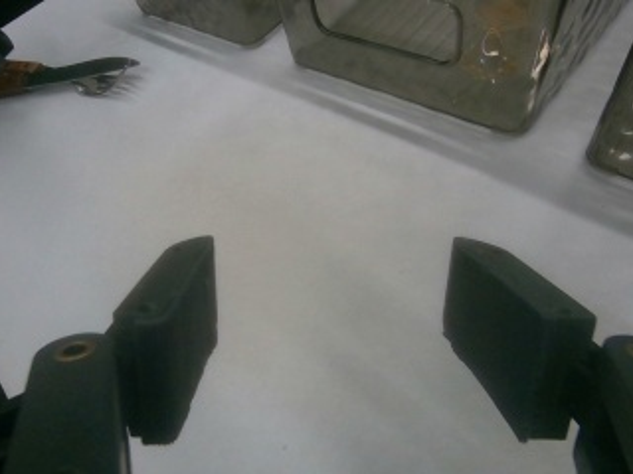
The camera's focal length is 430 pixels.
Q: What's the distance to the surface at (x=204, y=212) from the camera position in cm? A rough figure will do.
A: 22 cm
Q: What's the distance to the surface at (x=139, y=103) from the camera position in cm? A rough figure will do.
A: 29 cm
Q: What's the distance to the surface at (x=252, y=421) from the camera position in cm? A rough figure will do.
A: 16 cm
